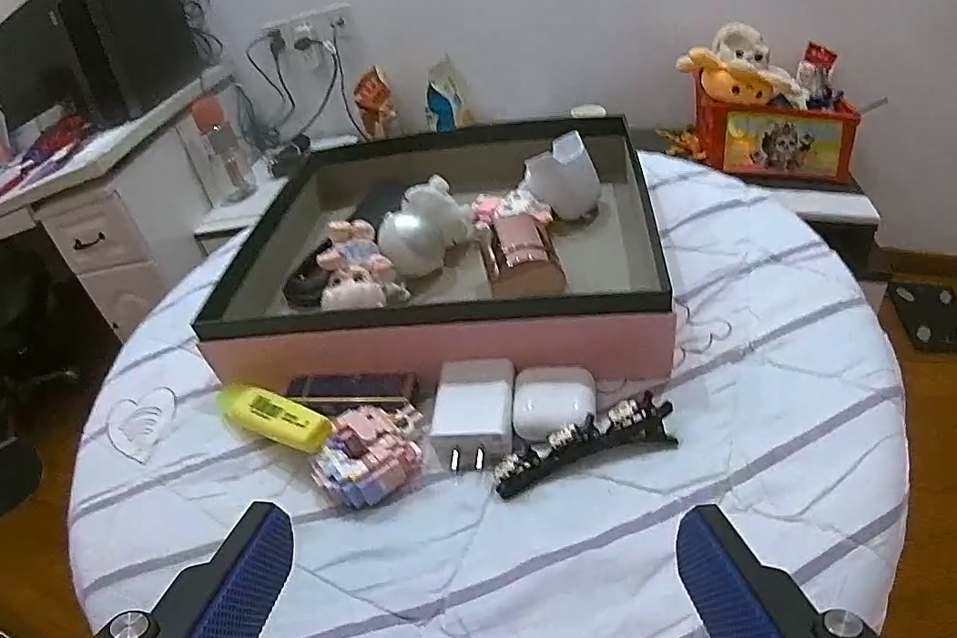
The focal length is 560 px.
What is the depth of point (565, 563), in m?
0.23
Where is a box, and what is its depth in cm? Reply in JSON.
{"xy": [610, 325], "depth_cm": 28.1}
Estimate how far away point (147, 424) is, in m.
0.34
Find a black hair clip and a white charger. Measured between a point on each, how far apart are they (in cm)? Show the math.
Black hair clip: pixel (636, 423), depth ≈ 26.2 cm
White charger: pixel (473, 394), depth ≈ 29.3 cm
Gap across the image ≈ 7.9 cm
Depth gap = 29.3 − 26.2 = 3.1 cm
Straight-line distance = √(gap across the image² + depth gap²) = √(7.9² + 3.1²) = 8.5 cm
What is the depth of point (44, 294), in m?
1.42
